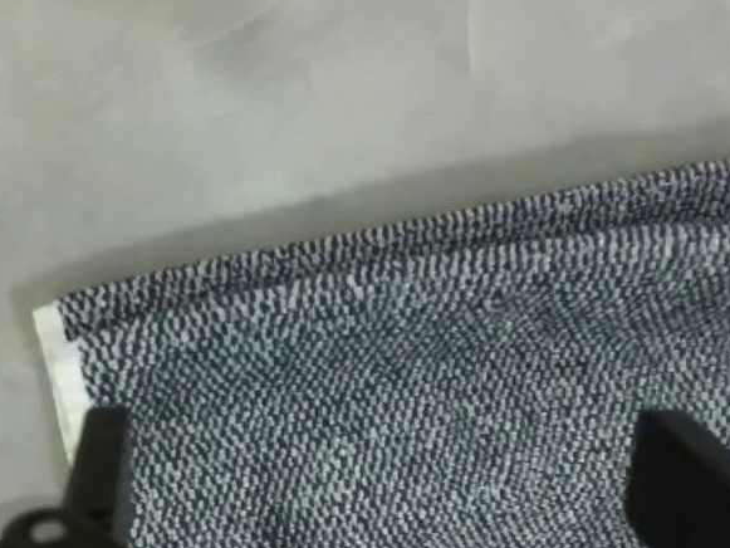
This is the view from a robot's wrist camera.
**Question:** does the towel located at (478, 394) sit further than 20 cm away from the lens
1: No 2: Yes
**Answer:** 2

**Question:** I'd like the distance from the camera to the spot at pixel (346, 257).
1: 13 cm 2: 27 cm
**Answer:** 2

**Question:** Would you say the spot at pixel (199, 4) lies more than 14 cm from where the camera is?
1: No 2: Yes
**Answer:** 2

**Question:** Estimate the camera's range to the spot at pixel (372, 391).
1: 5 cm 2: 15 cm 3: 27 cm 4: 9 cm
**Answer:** 3

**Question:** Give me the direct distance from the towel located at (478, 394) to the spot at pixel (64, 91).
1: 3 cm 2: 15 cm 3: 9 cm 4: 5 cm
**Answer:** 2

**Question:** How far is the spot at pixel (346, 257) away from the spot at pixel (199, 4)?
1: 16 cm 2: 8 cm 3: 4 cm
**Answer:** 2

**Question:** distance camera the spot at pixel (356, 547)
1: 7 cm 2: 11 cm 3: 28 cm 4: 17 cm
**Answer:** 3

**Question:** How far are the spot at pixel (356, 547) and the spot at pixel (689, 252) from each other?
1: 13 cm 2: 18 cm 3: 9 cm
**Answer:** 1

